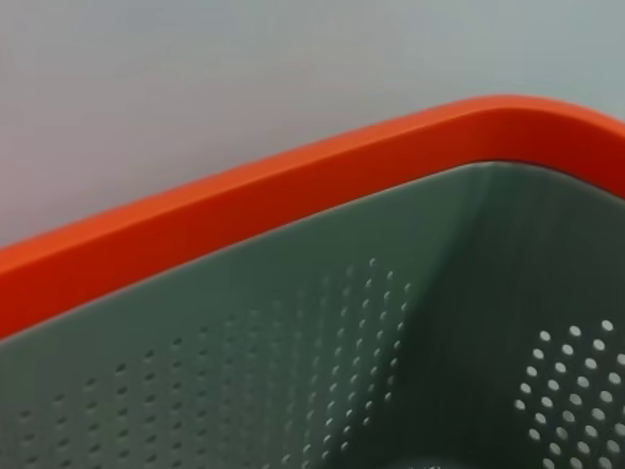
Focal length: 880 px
Find the distance between pixel <280, 388> and the camera. Measure in centimeters.
32.9 cm
Estimate depth: pixel <306, 407>. Measure in centimeters.
34.8 cm
Judging from the image, how far is pixel <228, 25> from pixel <2, 347>? Measure in centimeters.
11.6 cm
Checking: how far is pixel <228, 25> from my camera right now? Measure in centimeters.
27.1 cm
Which is the more faraway one, pixel <113, 344> or pixel <601, 33>?
pixel <601, 33>
Where along the depth axis is pixel <119, 10>, counting from the camera? Measure in centimeters.
24.3 cm
What depth does the camera see pixel <2, 347> at? Measure in centimeters.
23.5 cm
